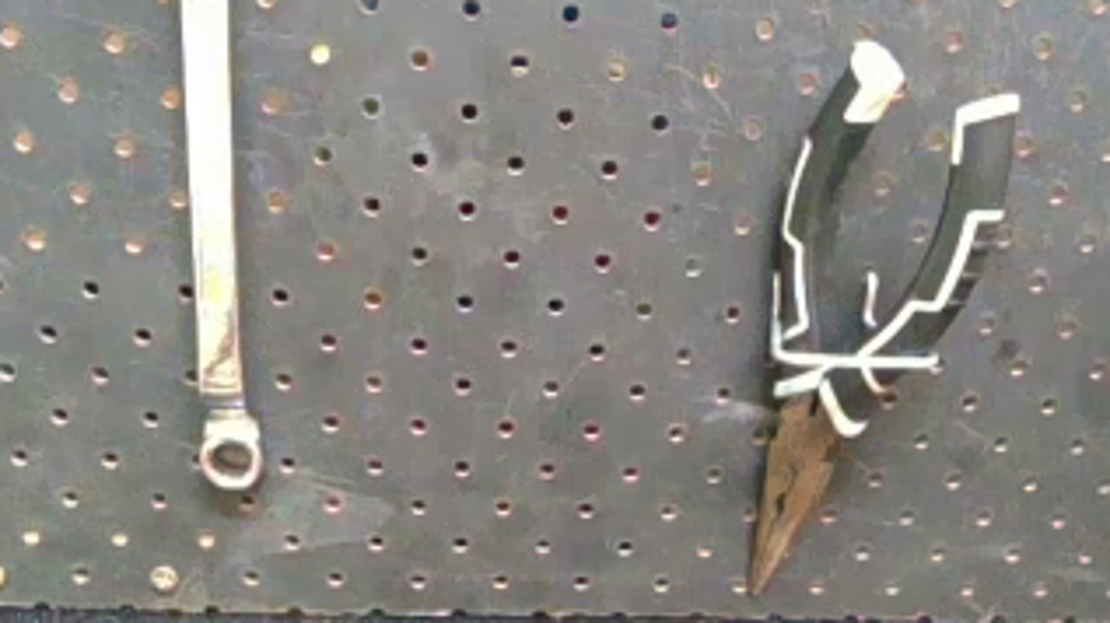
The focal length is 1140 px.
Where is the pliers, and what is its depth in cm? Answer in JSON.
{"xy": [842, 351], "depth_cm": 33.9}
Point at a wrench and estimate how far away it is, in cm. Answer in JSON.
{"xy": [229, 397], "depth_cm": 33.2}
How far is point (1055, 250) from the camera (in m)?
0.33
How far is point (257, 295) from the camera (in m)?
0.32
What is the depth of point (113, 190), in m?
0.31
